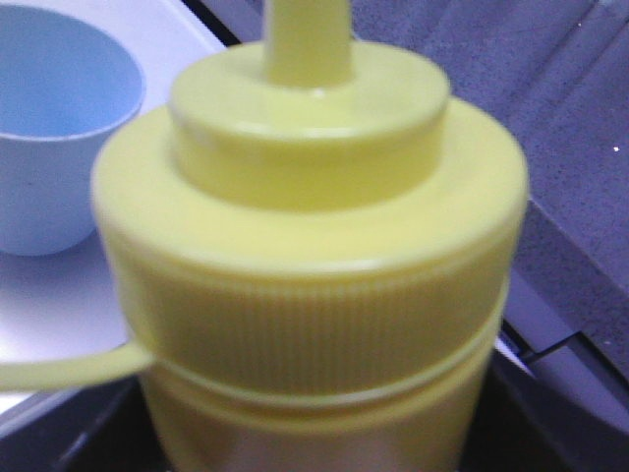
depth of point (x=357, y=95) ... 6 centimeters
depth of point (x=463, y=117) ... 8 centimeters
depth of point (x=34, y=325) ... 20 centimeters
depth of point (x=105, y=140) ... 17 centimeters
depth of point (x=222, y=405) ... 6 centimeters
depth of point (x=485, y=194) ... 7 centimeters
